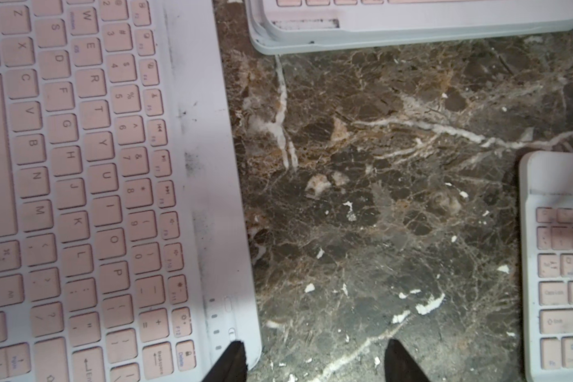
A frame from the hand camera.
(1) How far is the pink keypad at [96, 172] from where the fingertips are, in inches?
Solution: 5.7in
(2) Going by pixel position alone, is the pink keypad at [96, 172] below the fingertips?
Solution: no
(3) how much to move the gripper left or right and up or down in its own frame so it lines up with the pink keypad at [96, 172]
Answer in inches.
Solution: left 4.6in, up 1.3in
